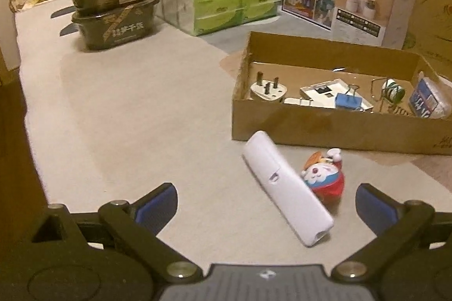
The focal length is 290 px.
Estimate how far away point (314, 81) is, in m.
0.503
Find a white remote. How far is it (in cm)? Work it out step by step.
Location: (286, 189)
Edges: (271, 199), (300, 176)
Size in the image = √((300 − 271)² + (199 − 176)²) = 37 px
True size ≈ 4.0 cm
Depth = focal length × true size ÷ size in the image = 290 × 4.0 ÷ 37 = 31.4 cm
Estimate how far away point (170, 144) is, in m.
0.356
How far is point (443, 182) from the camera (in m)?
0.338
